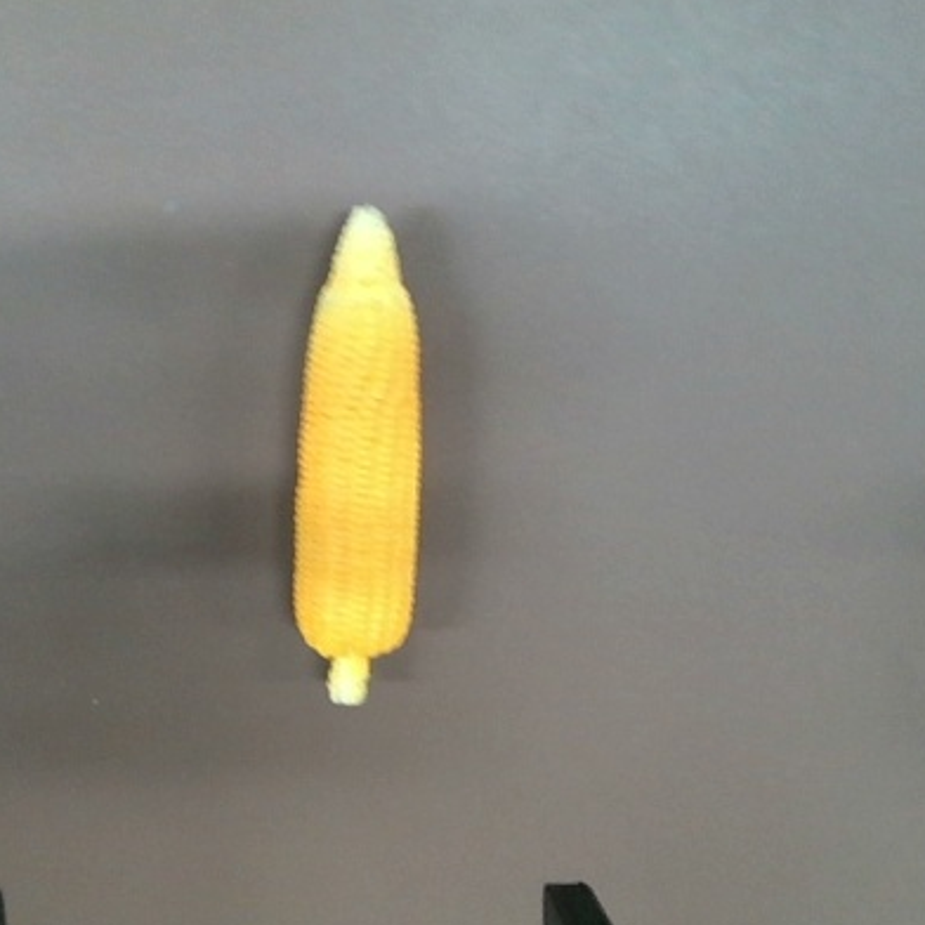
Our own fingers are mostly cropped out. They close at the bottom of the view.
[request] Forward distance along the approach axis, fingertips to the corn? Tell me briefly.
[reply] Close to 7.6 in.
[request] In the image from the wrist camera, what shift lines the gripper up on the corn? Answer in a sentence.
[reply] Move 0.8 in right and 3.3 in up.
